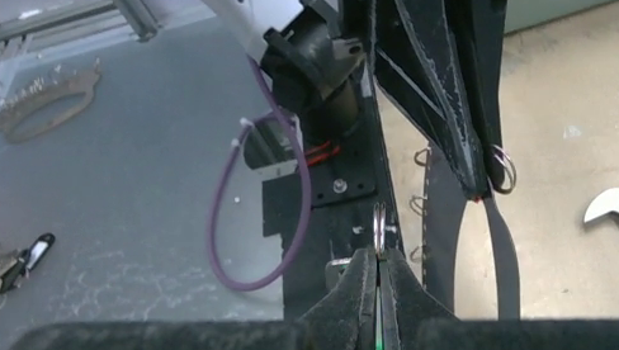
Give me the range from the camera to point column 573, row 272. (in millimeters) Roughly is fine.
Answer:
430 mm.
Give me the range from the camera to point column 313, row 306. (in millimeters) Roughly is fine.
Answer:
90 mm.
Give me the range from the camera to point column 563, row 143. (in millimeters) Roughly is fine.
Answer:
494 mm.
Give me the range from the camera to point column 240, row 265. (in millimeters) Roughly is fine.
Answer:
537 mm.
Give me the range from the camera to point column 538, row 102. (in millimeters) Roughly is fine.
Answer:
529 mm.
